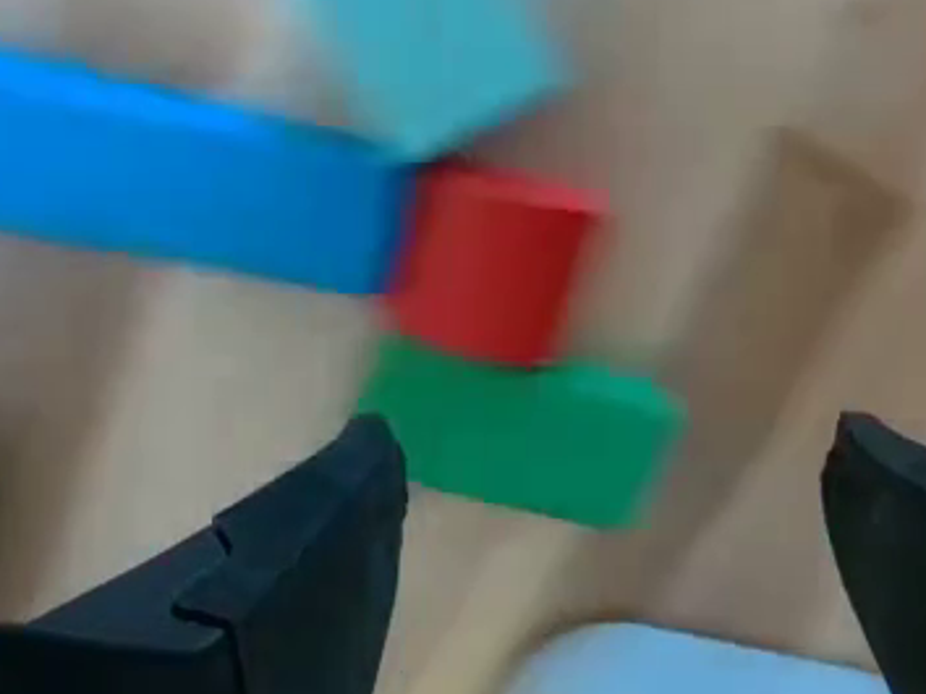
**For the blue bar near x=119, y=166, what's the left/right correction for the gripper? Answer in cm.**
Left 7.3 centimetres

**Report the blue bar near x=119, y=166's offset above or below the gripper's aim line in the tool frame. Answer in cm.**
Up 3.3 centimetres

